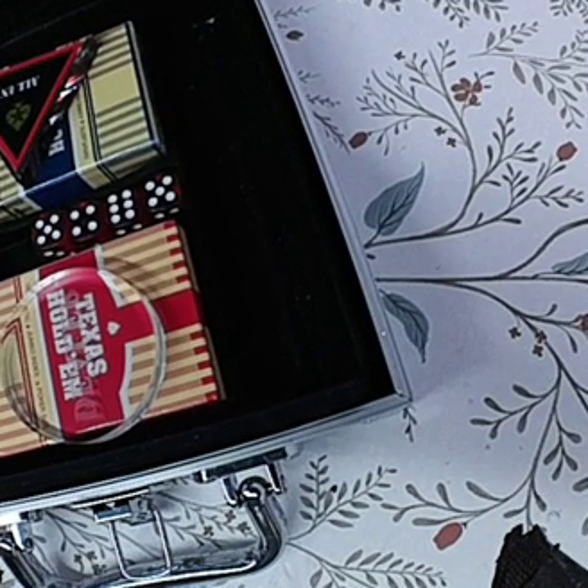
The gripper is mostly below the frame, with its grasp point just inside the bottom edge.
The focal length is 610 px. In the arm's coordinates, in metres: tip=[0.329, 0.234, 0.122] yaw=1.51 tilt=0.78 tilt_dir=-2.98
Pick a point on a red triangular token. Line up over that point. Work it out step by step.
Red triangular token: at (34, 112)
Going straight down, the gripper lands at: (323, 519)
Error right in the image ≈ -0.100 m
Error up in the image ≈ 0.152 m
Image right, in the arm's axes = (cos(yaw), sin(yaw)) = (cos(1.51), sin(1.51)) = (0.061, 0.998)
Image up, in the arm's axes = (-sin(yaw), cos(yaw)) = (-0.998, 0.061)
Move = error right × image right + error up × image up = -0.100 × (0.061, 0.998) + 0.152 × (-0.998, 0.061) = (-0.158, -0.091) m
Goal = tip + move = (0.329, 0.234) + (-0.158, -0.091) = (0.171, 0.143) m
Distance to move = √((-0.158)² + (-0.091)²) = 0.182 m
Already lined up (within 0.02 m)? 0.182 ≥ 0.02, so no
